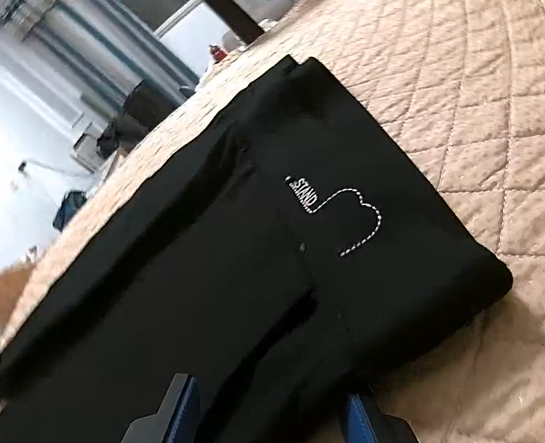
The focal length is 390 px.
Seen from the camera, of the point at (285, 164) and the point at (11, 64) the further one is the point at (11, 64).
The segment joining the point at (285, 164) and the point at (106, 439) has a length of 168 mm.
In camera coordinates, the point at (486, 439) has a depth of 83 mm.
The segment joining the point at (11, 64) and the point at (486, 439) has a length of 4098 mm.
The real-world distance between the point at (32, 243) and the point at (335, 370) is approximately 2381 mm.
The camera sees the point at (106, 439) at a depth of 166 mm.
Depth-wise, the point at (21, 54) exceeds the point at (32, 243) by 1150 mm.
